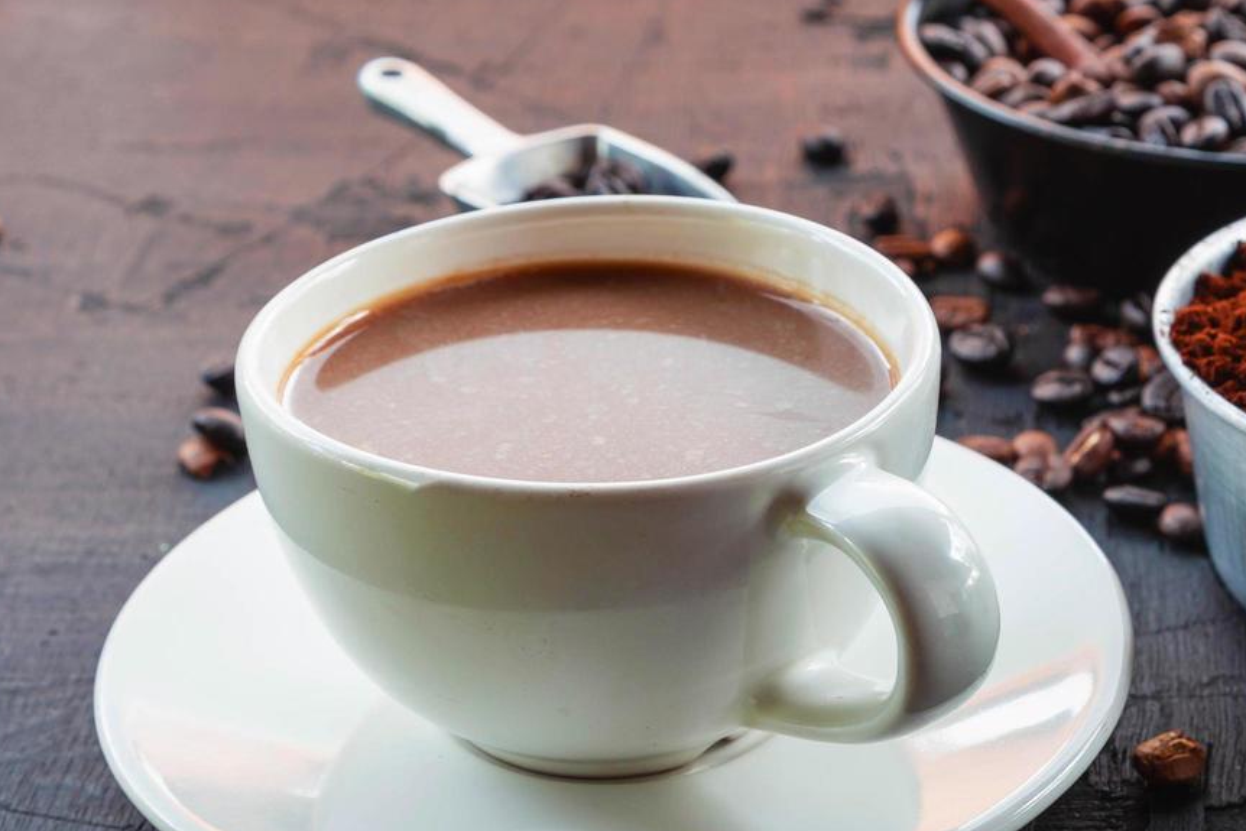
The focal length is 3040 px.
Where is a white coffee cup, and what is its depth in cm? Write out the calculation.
Location: (632, 555)
Opposite edges: (256, 466), (989, 587)
Span in pixels = sqrt((989 - 256)**2 + (587 - 466)**2) = 743 px
Physical span ~ 10.5 cm
Depth = focal length * physical span / span in pixels = 3040 * 10.5 / 743 = 43.0 cm
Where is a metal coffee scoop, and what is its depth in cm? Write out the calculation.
Location: (516, 153)
Opposite edges: (359, 85), (732, 200)
Span in pixels = sqrt((732 - 359)**2 + (200 - 85)**2) = 390 px
Physical span ~ 7.7 cm
Depth = focal length * physical span / span in pixels = 3040 * 7.7 / 390 = 60.0 cm
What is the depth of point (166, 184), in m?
0.672
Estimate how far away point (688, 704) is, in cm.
43.7
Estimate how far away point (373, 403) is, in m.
0.464
